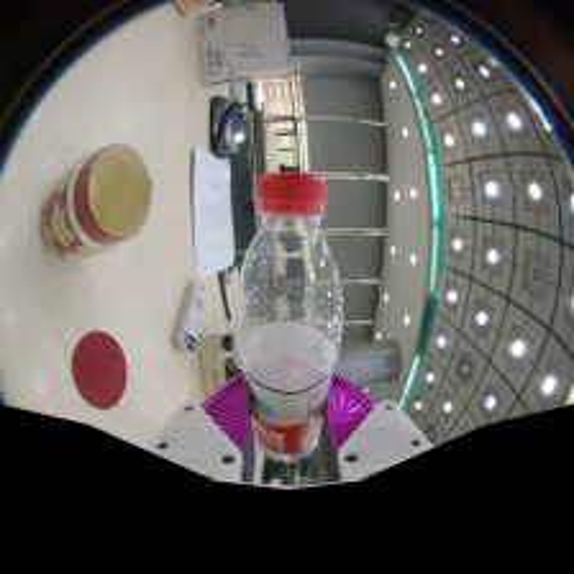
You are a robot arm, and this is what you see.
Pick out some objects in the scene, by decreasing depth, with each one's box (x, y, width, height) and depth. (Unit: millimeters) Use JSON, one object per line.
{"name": "white paper sheet", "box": [192, 149, 41, 130], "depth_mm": 481}
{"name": "white remote control", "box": [174, 282, 31, 72], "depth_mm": 352}

